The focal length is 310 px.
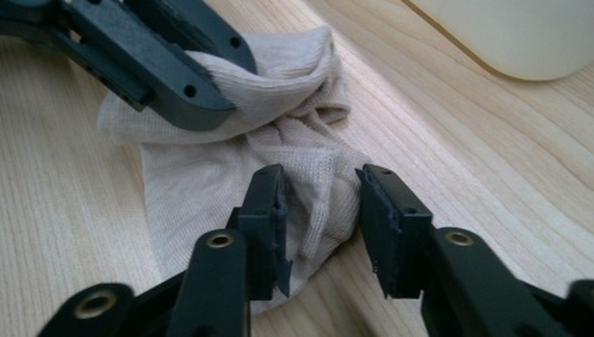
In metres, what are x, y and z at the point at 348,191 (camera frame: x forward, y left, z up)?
(0.091, -0.015, -0.007)

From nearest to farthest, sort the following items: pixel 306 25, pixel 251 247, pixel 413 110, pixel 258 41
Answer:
pixel 251 247 < pixel 258 41 < pixel 413 110 < pixel 306 25

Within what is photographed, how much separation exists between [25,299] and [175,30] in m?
0.108

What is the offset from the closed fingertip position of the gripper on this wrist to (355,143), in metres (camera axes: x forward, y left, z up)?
(0.014, -0.015, 0.017)

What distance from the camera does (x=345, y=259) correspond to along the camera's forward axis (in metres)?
0.107

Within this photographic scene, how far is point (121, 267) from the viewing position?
0.110 metres

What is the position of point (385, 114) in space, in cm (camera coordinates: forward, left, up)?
(13.1, -3.9, 2.3)

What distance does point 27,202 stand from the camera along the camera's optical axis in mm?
123

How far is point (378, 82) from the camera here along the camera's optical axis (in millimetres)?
139

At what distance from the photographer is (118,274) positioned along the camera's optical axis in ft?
0.358

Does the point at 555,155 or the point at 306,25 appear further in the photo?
the point at 306,25

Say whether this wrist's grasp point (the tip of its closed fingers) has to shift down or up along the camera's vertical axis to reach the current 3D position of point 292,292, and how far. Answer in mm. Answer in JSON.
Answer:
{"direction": "down", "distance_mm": 34}

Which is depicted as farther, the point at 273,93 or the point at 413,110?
the point at 413,110

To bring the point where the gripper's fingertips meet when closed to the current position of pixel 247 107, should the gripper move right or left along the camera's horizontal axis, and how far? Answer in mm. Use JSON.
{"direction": "left", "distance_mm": 23}

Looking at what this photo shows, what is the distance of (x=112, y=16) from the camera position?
6.7 centimetres

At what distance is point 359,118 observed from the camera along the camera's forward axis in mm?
131

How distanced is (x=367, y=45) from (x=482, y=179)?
8.1 cm

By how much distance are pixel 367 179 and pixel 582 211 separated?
8.7cm

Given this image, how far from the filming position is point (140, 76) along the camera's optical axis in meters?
0.072

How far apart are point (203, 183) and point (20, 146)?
8.9 centimetres

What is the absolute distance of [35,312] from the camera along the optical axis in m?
0.105

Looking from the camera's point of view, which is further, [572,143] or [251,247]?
[572,143]

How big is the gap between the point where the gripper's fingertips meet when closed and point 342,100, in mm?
40

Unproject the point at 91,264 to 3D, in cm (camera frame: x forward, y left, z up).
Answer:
(11.1, 7.5, -3.5)

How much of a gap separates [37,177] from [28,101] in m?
0.045

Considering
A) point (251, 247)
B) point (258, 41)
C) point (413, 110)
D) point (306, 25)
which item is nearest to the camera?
point (251, 247)

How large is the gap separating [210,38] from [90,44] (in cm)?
2.7
